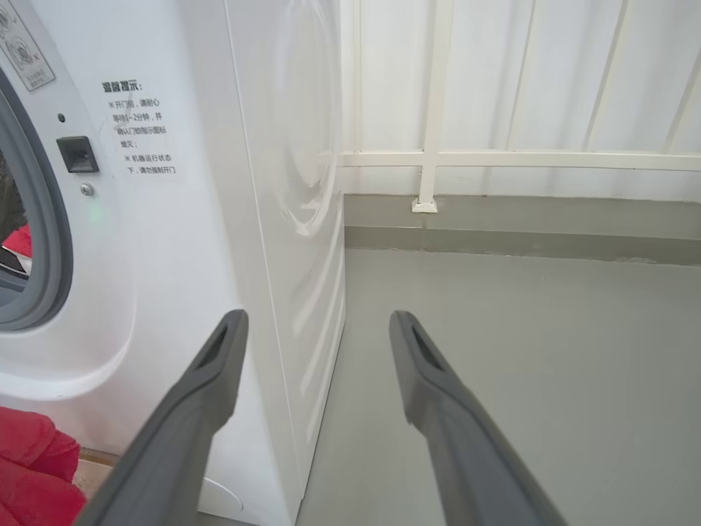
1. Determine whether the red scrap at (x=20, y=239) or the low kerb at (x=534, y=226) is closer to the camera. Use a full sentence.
In this photo, of the red scrap at (x=20, y=239) and the low kerb at (x=534, y=226), the one closer to the camera is the red scrap.
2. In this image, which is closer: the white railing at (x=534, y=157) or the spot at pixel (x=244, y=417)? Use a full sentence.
When the white railing at (x=534, y=157) and the spot at pixel (x=244, y=417) are compared by distance to the camera, the closer is the spot at pixel (x=244, y=417).
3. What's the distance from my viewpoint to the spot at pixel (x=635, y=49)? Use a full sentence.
The spot at pixel (x=635, y=49) is at a depth of 86.7 centimeters.
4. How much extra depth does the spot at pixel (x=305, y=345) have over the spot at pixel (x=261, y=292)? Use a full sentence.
The difference in camera distance, the spot at pixel (x=305, y=345) minus the spot at pixel (x=261, y=292), is 13.8 centimeters.
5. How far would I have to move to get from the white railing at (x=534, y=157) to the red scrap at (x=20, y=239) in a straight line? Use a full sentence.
The segment joining the white railing at (x=534, y=157) and the red scrap at (x=20, y=239) has a length of 104.2 centimeters.
